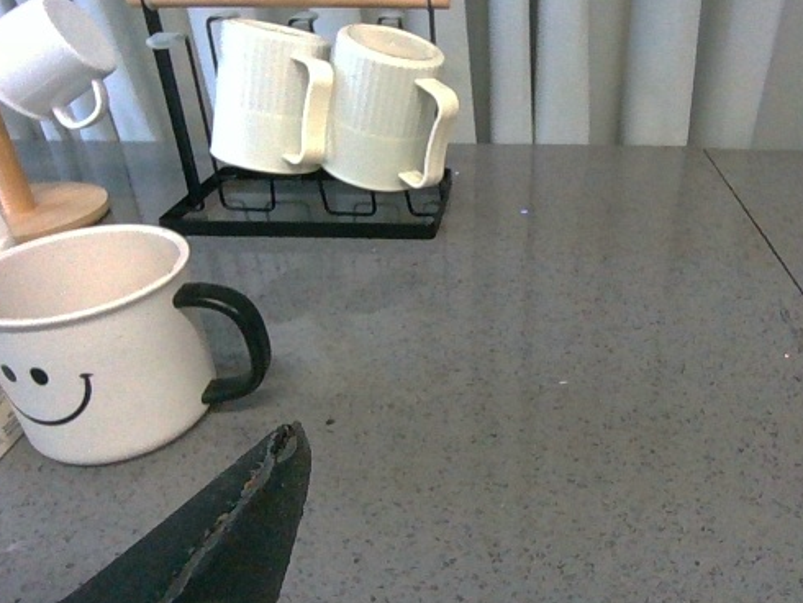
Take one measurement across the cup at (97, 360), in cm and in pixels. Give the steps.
Physical size: about 11.6 cm
Edge pixels: (67, 231), (121, 459)
Size in the image = sqrt((121 - 67)^2 + (459 - 231)^2) = 234 px
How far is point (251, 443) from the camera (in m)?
0.32
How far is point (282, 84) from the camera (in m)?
0.46
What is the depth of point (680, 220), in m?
0.56
